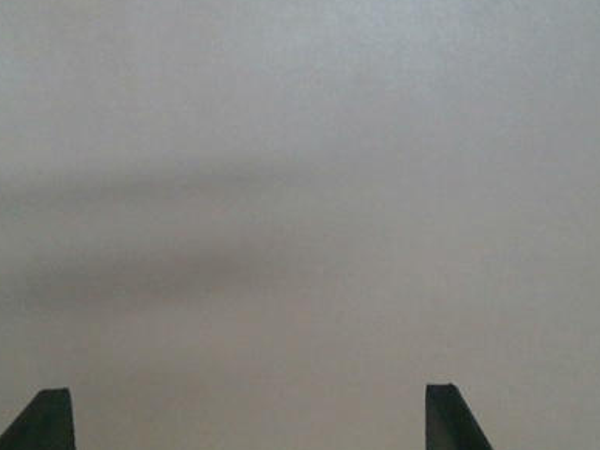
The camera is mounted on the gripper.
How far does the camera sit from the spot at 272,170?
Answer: Around 63.6 cm.
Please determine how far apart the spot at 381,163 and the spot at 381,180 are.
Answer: Best guess: 1.8 cm.
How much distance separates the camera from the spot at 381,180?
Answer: 64.0 cm from the camera.
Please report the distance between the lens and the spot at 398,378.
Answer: I'd estimate 69.7 cm.
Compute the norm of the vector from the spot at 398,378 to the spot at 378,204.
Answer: Roughly 20.3 cm in a straight line.
